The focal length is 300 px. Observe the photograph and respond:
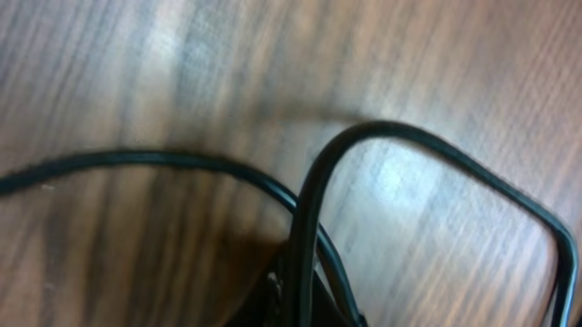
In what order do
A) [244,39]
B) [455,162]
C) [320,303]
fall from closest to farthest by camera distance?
1. [320,303]
2. [244,39]
3. [455,162]

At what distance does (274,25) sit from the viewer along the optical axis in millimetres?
84

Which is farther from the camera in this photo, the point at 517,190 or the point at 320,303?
the point at 517,190

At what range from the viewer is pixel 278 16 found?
84 mm

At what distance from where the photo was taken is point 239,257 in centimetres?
9.5

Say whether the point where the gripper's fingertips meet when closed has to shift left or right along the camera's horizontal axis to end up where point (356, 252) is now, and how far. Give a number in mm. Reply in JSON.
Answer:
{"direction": "right", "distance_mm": 24}

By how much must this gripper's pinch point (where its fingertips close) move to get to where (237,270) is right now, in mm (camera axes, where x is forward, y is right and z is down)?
(0, -17, 1)

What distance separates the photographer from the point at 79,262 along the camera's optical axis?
86 mm

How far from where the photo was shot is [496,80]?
0.332ft

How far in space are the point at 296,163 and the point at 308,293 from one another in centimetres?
4.0

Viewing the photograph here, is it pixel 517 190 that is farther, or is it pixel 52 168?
pixel 517 190

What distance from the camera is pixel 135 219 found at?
3.41 inches

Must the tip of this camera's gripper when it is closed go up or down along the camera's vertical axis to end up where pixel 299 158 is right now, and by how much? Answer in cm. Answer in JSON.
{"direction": "up", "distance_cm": 3.5}

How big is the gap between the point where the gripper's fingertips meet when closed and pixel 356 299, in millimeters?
30

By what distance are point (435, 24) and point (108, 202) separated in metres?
0.113

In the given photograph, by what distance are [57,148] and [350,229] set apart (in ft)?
0.295

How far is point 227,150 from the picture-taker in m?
0.088

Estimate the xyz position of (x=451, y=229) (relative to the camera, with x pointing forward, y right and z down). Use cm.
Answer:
(10.9, 5.9, 2.4)

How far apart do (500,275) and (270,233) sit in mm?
96

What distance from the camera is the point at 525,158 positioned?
10.9 cm

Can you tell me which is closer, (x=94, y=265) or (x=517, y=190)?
(x=94, y=265)

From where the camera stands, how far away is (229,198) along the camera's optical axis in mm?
91

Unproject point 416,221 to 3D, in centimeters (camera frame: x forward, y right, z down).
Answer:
(10.5, 4.5, 2.0)

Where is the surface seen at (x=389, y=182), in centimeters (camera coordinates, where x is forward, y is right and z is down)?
(10.0, 3.3, 0.6)

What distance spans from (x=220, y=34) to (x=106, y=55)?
3.0cm

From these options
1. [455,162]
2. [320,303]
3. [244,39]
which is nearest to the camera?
[320,303]

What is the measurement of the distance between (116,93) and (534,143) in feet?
0.464
